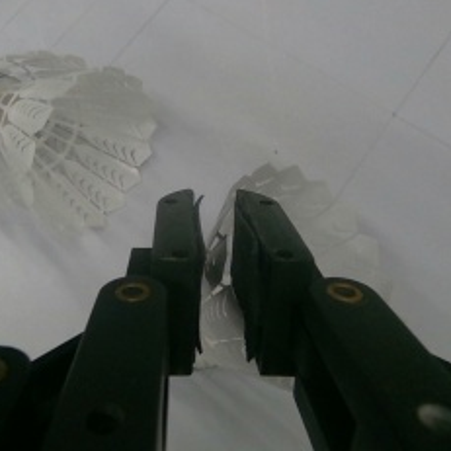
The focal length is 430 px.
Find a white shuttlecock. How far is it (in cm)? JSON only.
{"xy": [24, 125], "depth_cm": 13.5}
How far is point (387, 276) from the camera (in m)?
0.163
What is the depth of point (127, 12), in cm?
20.8
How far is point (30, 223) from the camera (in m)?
0.183
